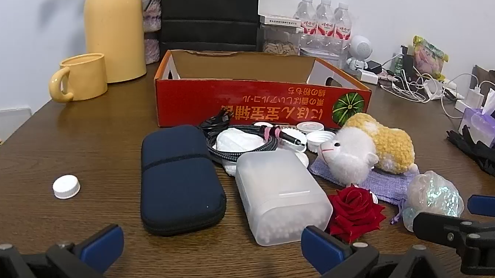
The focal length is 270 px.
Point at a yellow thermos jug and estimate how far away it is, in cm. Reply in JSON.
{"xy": [113, 8], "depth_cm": 48.2}
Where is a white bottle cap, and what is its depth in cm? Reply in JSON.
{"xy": [66, 185], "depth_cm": 25.5}
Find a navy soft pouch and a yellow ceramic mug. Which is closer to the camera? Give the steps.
Navy soft pouch: at (183, 193), depth ≈ 22.7 cm
Yellow ceramic mug: at (83, 74), depth ≈ 46.0 cm
Comparison: 22.7 < 46.0
Closer: navy soft pouch
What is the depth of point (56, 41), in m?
0.754
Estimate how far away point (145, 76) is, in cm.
60.9
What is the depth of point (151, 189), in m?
0.234
